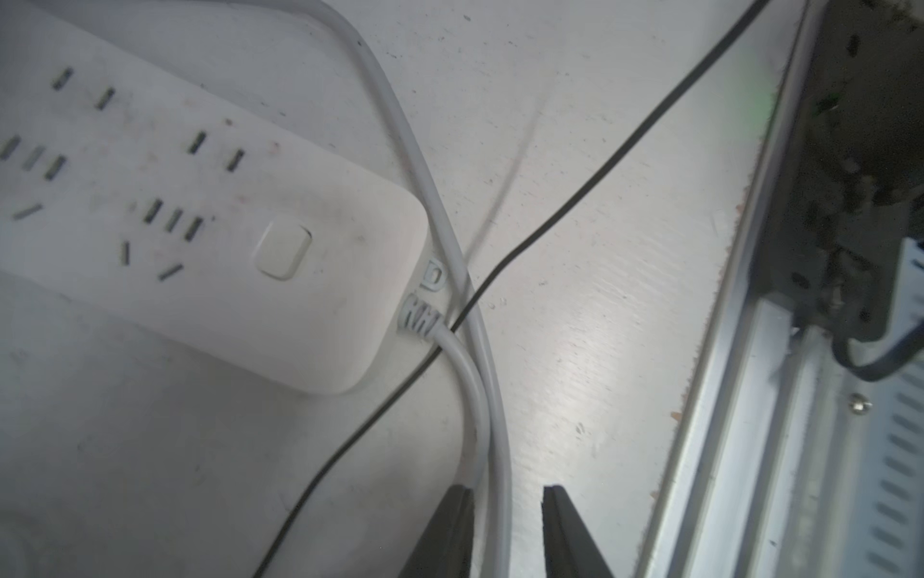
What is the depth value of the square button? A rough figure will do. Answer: 4 inches.
